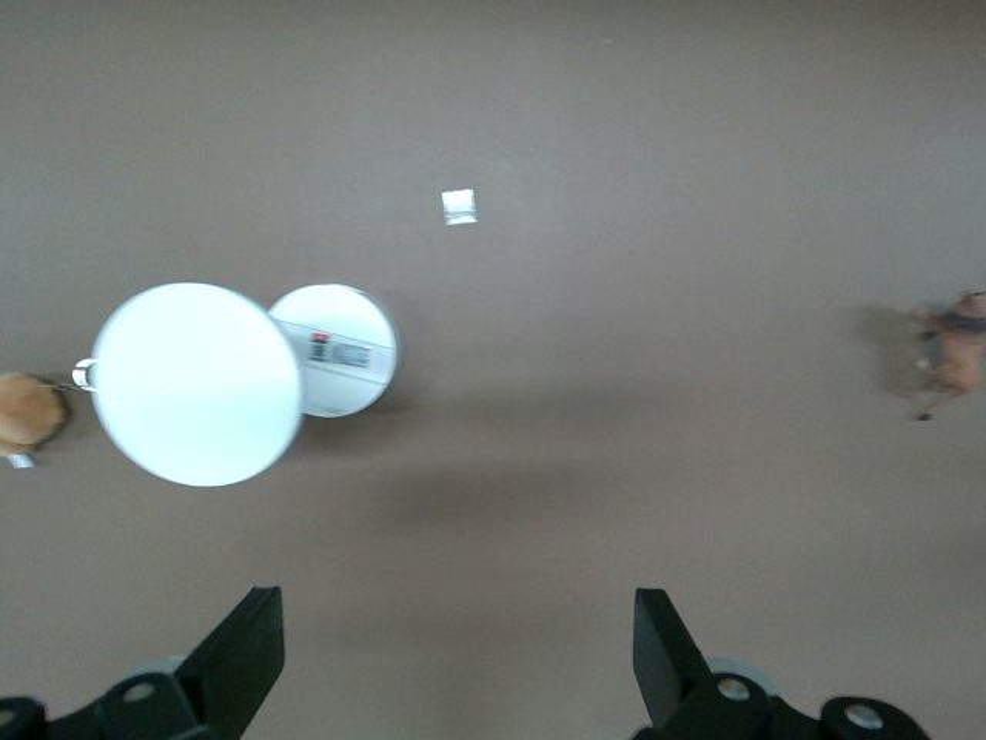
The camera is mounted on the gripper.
Ignoring left-right and up-down, how far ahead of the fingers along the approach axis is the white disc stand located at x=194, y=384? Give it in millimetres.
172 millimetres

Which direction along the image's vertical axis must the gripper shift to point at the white disc stand located at x=194, y=384?
Up

From the wrist camera, does the white disc stand located at x=194, y=384 show up left or right of the gripper?
Left

